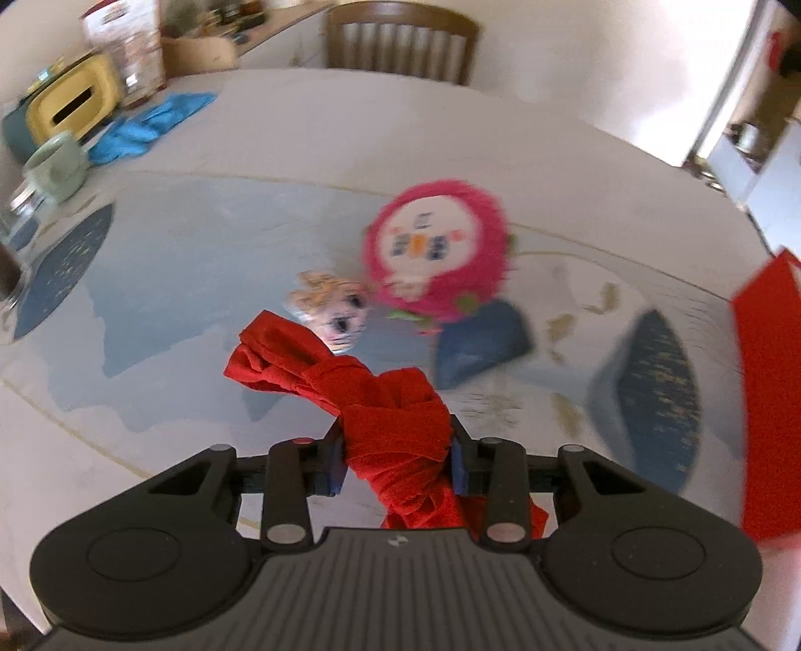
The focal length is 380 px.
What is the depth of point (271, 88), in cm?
45.4
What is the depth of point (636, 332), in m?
0.28
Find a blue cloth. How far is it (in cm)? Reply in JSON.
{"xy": [155, 125], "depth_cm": 38.3}
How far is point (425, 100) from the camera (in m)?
0.44
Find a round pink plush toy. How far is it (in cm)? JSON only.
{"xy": [441, 256], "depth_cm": 21.2}
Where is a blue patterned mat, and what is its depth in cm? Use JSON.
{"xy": [190, 281], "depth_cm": 27.6}
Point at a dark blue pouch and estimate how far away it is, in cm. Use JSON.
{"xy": [481, 346], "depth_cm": 26.2}
